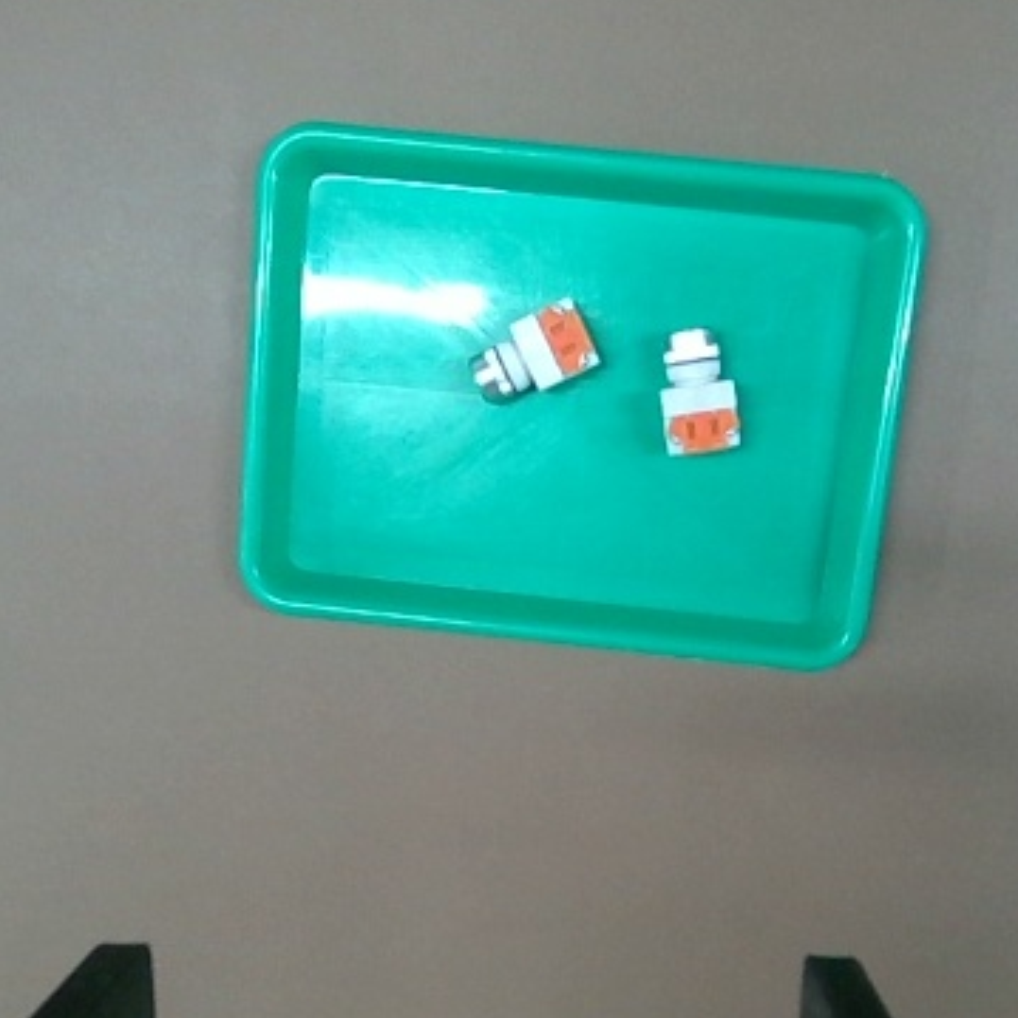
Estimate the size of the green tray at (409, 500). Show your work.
Real size ≈ 33.4 cm
Opposite edges: (253, 367), (894, 427)
Apparent size = √((894 − 253)² + (427 − 367)²) = 644 px
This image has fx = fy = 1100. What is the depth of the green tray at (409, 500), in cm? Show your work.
Distance from the camera = focal length × real size ÷ apparent size = 1100 × 33.4 ÷ 644 = 57.0 cm
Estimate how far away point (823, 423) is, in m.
0.588
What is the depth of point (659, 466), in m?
0.597
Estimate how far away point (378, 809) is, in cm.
64.0
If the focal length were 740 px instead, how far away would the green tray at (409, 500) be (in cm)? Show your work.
Distance from the camera = focal length × real size ÷ apparent size = 740 × 33.4 ÷ 644 = 38.4 cm
